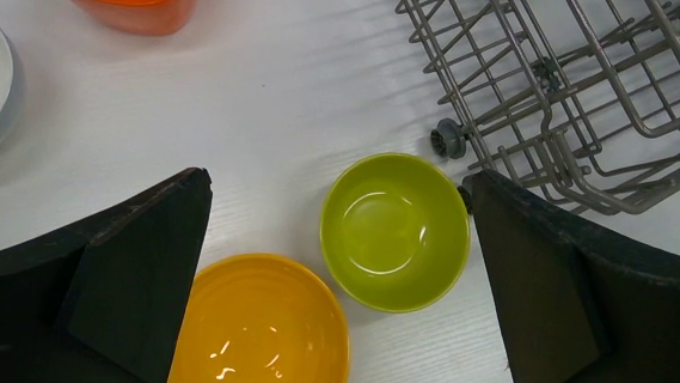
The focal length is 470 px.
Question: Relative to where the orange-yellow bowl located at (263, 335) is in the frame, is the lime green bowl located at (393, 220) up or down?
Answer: Up

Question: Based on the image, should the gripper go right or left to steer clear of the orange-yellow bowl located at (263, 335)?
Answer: Right

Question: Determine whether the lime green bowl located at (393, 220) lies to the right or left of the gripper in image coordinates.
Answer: Right

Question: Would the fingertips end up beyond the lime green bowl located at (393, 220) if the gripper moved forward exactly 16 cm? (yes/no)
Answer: Yes

